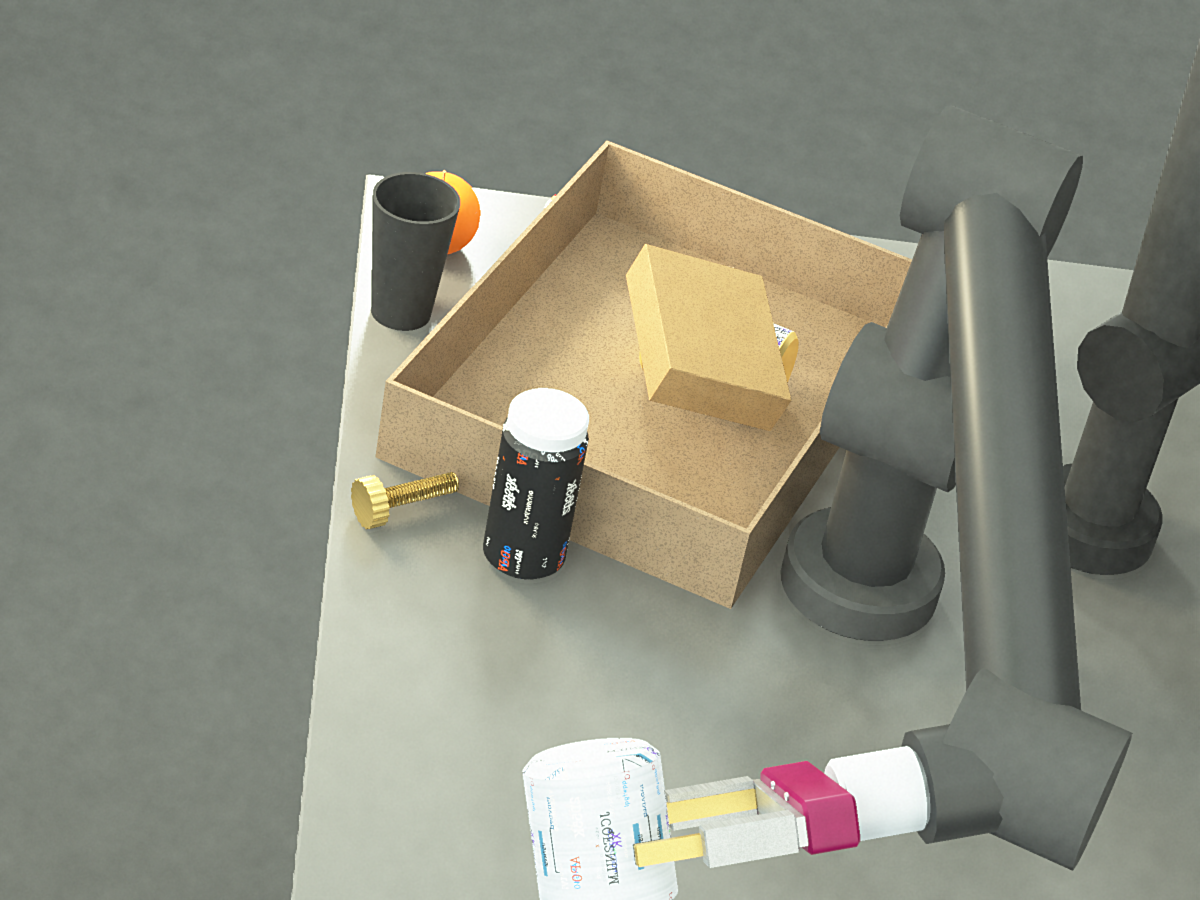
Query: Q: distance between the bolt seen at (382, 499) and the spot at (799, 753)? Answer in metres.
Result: 0.4 metres
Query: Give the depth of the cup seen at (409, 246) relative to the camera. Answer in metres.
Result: 2.3 metres
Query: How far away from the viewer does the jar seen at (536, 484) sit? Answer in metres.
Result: 2.1 metres
